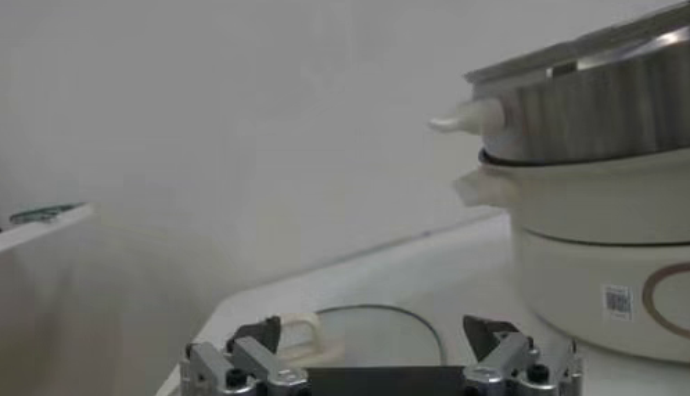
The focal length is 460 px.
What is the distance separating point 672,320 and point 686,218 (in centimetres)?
6.1

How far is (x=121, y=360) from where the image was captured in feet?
2.582

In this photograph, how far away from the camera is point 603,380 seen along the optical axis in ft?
0.957

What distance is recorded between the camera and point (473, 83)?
0.365 m

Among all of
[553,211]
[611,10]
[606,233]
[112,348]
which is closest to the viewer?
[606,233]

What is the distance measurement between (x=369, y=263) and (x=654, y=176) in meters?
0.459

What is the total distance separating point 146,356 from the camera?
78.4cm

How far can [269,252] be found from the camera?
740mm

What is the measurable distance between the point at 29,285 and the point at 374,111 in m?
0.650

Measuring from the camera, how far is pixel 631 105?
25.3 centimetres

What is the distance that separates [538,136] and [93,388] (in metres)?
0.852

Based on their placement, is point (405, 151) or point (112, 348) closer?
point (405, 151)

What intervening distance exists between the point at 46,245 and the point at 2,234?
307mm

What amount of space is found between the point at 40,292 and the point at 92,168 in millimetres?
244

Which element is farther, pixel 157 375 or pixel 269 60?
pixel 157 375

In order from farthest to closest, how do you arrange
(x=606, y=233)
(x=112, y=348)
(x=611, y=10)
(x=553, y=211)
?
(x=112, y=348) → (x=611, y=10) → (x=553, y=211) → (x=606, y=233)

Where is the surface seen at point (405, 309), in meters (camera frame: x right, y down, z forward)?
(0.066, 0.122, 0.493)

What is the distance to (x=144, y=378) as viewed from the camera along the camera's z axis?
0.792 meters

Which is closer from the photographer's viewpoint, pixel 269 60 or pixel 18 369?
pixel 269 60

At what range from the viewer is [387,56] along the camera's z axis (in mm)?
676

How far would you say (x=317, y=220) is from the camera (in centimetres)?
72.7

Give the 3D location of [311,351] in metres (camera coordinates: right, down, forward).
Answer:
(-0.031, 0.139, 0.409)

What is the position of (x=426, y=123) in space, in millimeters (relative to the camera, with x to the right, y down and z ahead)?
(122, -110, 692)
